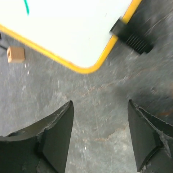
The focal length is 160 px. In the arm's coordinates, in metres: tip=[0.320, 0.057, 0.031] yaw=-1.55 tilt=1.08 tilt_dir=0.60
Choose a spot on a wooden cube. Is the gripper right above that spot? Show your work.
Wooden cube: at (16, 54)
Where the gripper would land: (117, 101)
Error right in the image: about -0.285 m
Error up in the image: about 0.079 m
Image right, in the arm's axes = (cos(yaw), sin(yaw)) = (cos(-1.55), sin(-1.55)) = (0.021, -1.000)
Image up, in the arm's axes = (-sin(yaw), cos(yaw)) = (1.000, 0.021)
Move = error right * image right + error up * image up = -0.285 * (0.021, -1.000) + 0.079 * (1.000, 0.021) = (0.073, 0.287) m
New position = tip + move = (0.320, 0.057) + (0.073, 0.287) = (0.393, 0.344) m
Distance to move = sqrt(0.073^2 + 0.287^2) = 0.296 m
Lined up (within 0.02 m)? 0.296 >= 0.02, so no
